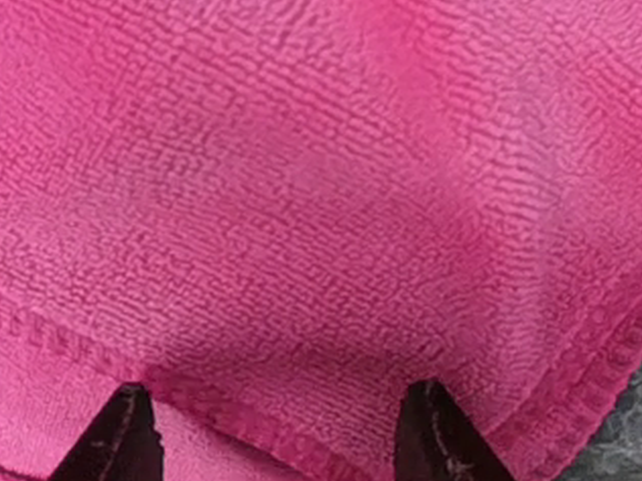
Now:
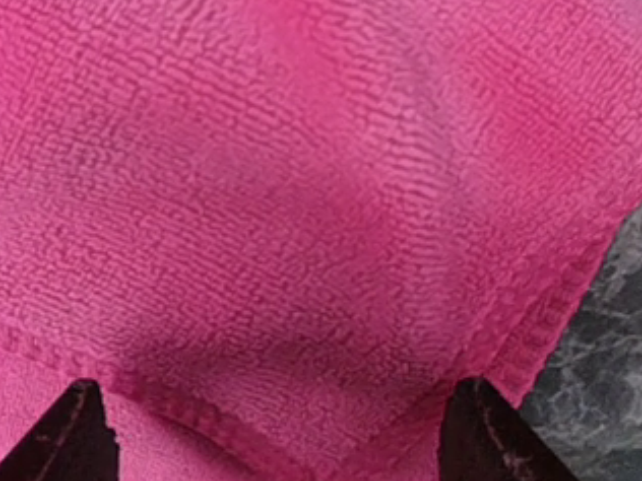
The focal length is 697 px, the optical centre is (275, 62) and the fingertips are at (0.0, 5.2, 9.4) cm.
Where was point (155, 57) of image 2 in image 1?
[254, 63]
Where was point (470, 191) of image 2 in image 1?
[569, 210]
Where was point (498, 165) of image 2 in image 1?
[602, 185]
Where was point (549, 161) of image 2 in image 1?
out of view
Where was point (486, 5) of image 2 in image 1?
[603, 19]
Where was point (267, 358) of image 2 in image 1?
[348, 372]
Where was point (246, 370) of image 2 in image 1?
[327, 384]
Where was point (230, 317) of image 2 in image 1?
[318, 329]
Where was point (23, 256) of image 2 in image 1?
[101, 262]
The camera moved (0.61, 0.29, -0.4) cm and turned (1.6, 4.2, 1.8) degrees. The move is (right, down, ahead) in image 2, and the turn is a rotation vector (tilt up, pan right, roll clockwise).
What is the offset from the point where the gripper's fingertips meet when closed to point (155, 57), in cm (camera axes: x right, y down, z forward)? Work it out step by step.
Same point in image 1: (254, 63)
Lens distortion: small
With the camera's turn undone = (254, 63) rotated by (-1.6, -4.2, -1.8) degrees = (203, 84)
Shift in x = 203 − 155 = 48 px
Pixels from centre = 203 − 275 = -72 px
Depth = (focal length × move right − pixels from centre × move ahead) ÷ shift = (697 × 0.61 − (-72) × (-0.4)) ÷ 48 = (425.17 − 28.8) ÷ 48 = 396.37 ÷ 48 = 8.3 cm
Right of the camera = (x − centre x) × depth ÷ focal length = (155 − 275) × 8.3 ÷ 697 = -1.4 cm
Down from the camera = (y − centre y) × depth ÷ focal length = (57 − 62) × 8.3 ÷ 697 = -0.1 cm
Offset = (right, down, depth) − fingertips = (-1.4, -0.1, 8.3) − (0.0, 5.2, 9.4) = (-1.4, -5.3, -1.1) cm
If I closed now, would that point be between the fingertips? no
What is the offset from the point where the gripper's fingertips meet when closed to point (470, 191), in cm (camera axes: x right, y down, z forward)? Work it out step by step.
Same point in image 1: (569, 210)
Lens distortion: too large to triangulate
Estimated depth ≈ 8.9 cm
Right of the camera = (x − centre x) × depth ÷ focal length = (470 − 275) × 8.9 ÷ 697 = 2.5 cm
Down from the camera = (y − centre y) × depth ÷ focal length = (191 − 62) × 8.9 ÷ 697 = 1.6 cm
Offset = (right, down, depth) − fingertips = (2.5, 1.6, 8.9) − (0.0, 5.2, 9.4) = (2.5, -3.6, -0.5) cm
If I closed now, would that point be between the fingertips? no
